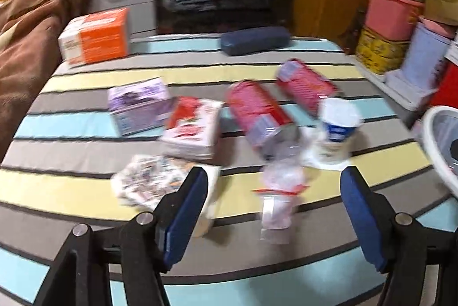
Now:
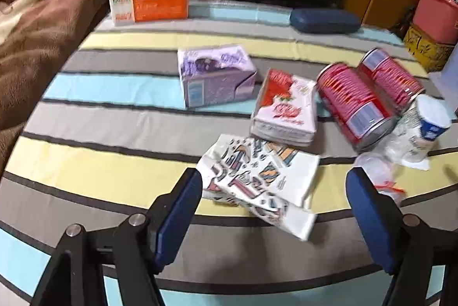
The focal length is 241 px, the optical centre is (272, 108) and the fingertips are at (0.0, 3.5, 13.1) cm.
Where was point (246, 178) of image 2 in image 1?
[155, 189]
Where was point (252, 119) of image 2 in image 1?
[160, 140]
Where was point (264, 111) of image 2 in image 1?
[168, 133]
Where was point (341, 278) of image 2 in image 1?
[252, 274]
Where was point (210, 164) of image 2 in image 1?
[125, 178]
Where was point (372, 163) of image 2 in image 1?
[284, 170]
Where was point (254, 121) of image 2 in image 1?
[161, 142]
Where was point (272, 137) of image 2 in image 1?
[178, 154]
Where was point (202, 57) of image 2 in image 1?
[127, 92]
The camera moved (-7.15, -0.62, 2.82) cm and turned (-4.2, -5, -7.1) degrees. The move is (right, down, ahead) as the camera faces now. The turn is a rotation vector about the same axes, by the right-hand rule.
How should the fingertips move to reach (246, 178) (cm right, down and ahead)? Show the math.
Same point in image 1: (155, 189)
Lens distortion: too large to triangulate
Estimated depth ≈ 15.5 cm
Right of the camera ≈ -1.7 cm
Down from the camera ≈ 4.7 cm
From the fingertips = (right, down, depth) - fingertips = (-1.7, 4.7, 15.5) - (0.0, 3.5, 13.1) = (-1.7, 1.2, 2.4) cm
Between the fingers? no
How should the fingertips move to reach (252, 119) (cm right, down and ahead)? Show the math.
Same point in image 1: (160, 140)
Lens distortion: too large to triangulate
Estimated depth ≈ 18.7 cm
Right of the camera = (x - centre x) * depth / focal length = (252 - 272) * 18.7 / 241 = -1.6 cm
Down from the camera = (y - centre y) * depth / focal length = (119 - 108) * 18.7 / 241 = 0.9 cm
From the fingertips = (right, down, depth) - fingertips = (-1.6, 0.9, 18.7) - (0.0, 3.5, 13.1) = (-1.6, -2.6, 5.6) cm
Between the fingers? no
